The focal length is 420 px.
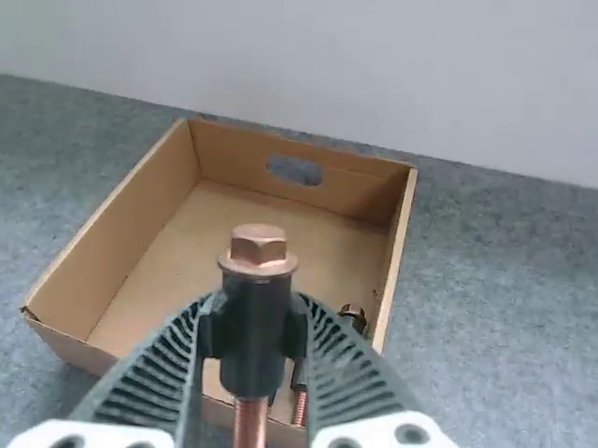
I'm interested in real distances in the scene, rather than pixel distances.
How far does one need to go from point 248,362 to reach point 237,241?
0.108ft

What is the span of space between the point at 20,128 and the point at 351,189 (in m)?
0.325

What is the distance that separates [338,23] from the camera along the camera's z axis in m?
0.331

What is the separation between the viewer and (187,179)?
34.3 centimetres

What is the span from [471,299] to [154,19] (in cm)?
34.3

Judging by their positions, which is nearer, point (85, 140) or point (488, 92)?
point (488, 92)

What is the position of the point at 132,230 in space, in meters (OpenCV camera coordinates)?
(-0.109, 0.010, 0.290)

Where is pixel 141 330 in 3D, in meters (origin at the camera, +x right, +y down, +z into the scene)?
(-0.097, 0.074, 0.273)

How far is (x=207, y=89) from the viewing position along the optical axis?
0.410 m

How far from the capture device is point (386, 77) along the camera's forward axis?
352 mm

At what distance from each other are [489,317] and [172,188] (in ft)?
0.794

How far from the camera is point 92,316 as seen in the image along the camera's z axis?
0.884ft

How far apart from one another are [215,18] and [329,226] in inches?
7.84

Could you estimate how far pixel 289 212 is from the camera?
1.099ft

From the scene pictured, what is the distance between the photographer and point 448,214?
336 mm

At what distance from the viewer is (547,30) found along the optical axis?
0.292 metres

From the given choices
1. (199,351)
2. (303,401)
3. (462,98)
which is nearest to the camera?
(199,351)

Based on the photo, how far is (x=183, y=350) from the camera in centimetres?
9.7

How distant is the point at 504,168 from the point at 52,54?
1.489 feet

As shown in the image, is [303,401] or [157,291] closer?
[303,401]

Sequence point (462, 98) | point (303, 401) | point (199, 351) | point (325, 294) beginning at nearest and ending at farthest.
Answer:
point (199, 351), point (303, 401), point (325, 294), point (462, 98)

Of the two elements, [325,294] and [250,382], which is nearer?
[250,382]

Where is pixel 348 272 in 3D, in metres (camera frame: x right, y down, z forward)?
(0.039, 0.040, 0.300)
